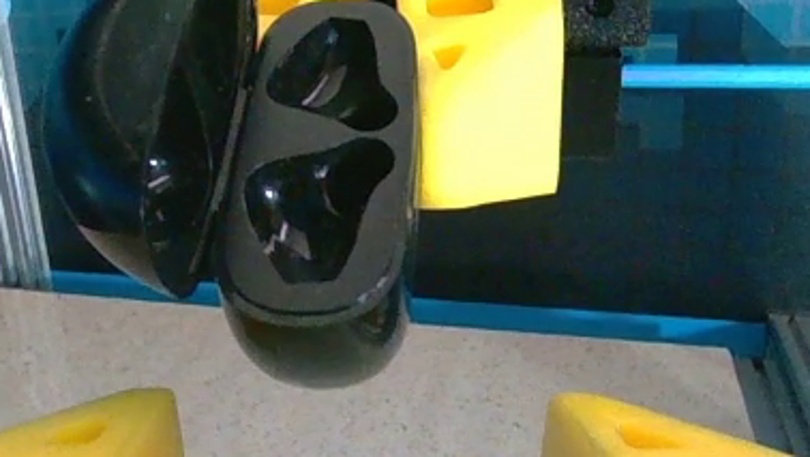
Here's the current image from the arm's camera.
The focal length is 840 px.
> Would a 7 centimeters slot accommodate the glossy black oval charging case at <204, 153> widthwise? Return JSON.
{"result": true}
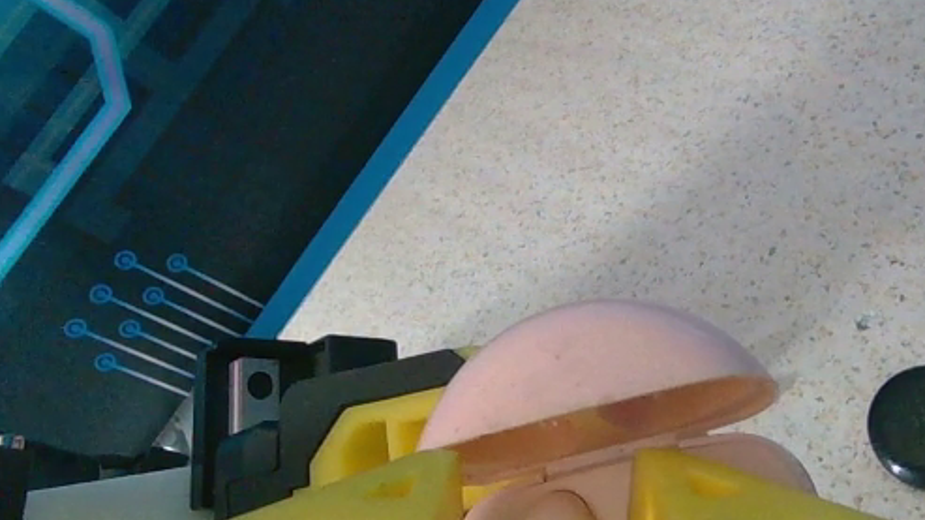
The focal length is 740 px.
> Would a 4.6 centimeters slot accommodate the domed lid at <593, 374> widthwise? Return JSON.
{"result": true}
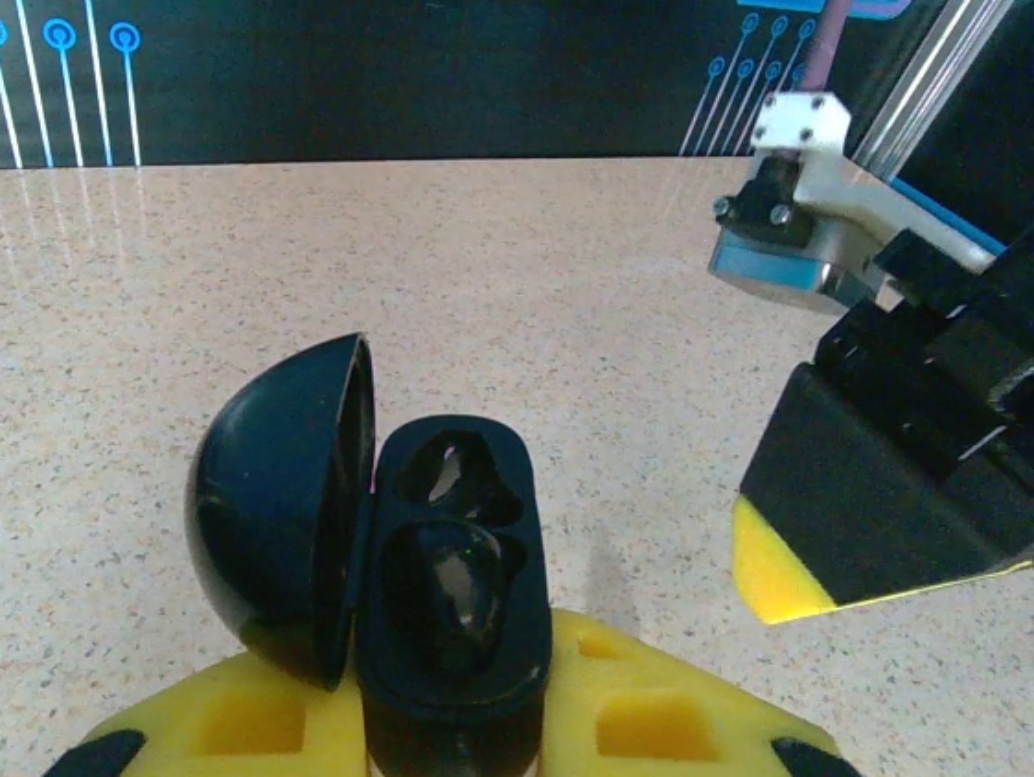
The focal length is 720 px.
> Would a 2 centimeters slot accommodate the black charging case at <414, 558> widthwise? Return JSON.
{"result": false}
